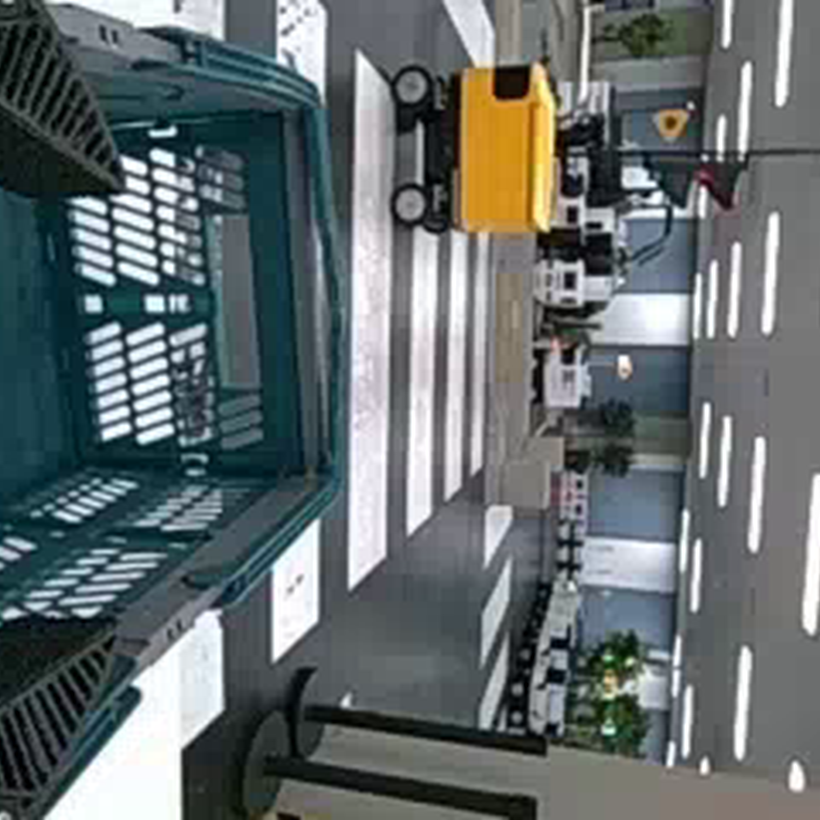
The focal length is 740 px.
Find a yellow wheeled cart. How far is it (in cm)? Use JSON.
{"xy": [483, 111], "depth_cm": 333.7}
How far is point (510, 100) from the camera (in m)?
3.297
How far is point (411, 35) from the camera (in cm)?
369.8
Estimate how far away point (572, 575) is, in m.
13.422
